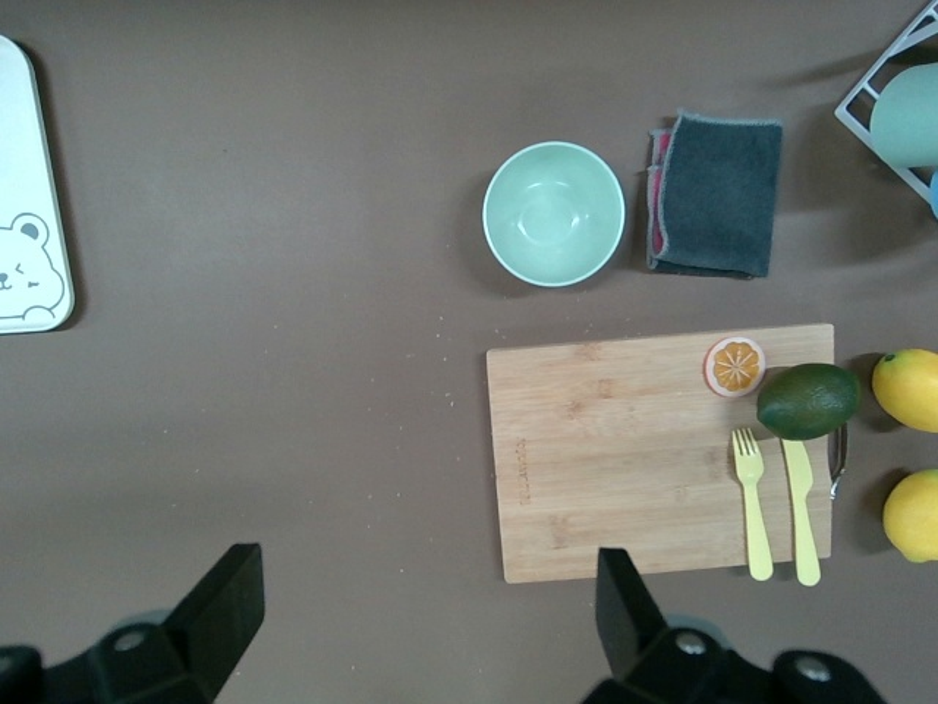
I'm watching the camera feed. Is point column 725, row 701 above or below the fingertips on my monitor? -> In the camera image, point column 725, row 701 is below the fingertips.
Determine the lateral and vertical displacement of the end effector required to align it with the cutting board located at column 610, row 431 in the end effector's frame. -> The gripper should go 146 mm to the right and 58 mm down.
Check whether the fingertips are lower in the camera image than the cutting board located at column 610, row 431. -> Yes.
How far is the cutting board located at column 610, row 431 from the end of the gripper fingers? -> About 405 mm straight-line.
